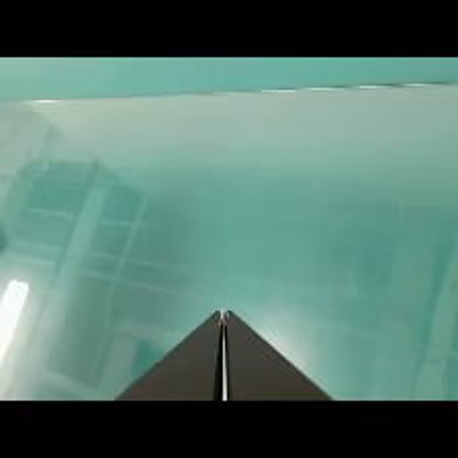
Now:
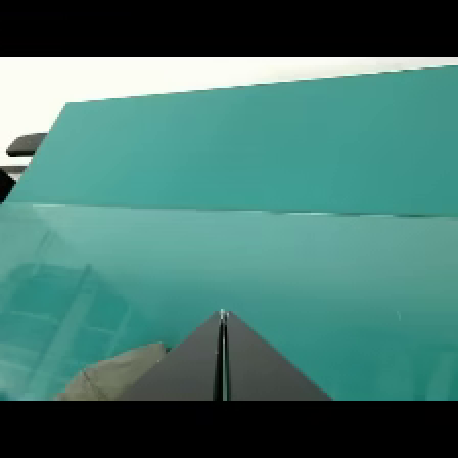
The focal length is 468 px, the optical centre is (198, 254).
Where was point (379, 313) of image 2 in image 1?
[374, 213]
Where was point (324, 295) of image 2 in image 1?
[309, 194]
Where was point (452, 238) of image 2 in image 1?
out of view
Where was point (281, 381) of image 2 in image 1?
on the gripper
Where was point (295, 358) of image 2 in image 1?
[277, 271]
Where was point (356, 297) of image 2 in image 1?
[348, 194]
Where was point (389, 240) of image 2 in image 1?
[389, 119]
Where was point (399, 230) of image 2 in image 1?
[402, 104]
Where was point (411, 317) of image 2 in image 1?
[412, 215]
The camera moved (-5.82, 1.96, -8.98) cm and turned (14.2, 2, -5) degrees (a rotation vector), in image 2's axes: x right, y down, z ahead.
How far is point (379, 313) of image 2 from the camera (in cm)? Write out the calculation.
Match in image 1: (374, 213)
Lens distortion: small
Corrected for the turn = (374, 213) rotated by (-14.2, -2, 5) degrees = (356, 344)
Shift in y = 344 - 313 = 31 px
Pixels from centre = 344 - 254 = 90 px
Depth = (focal length · move down - pixels from centre · move ahead) / shift = (468 · 1.96 - 90 · (-8.98)) / 31 = (917.28 - (-808.2)) / 31 = 1725.48 / 31 = 55.7 cm
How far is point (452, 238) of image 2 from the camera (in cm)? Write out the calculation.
Match in image 1: out of view, so can't triangulate
Depth by eye ≈ 58.6 cm
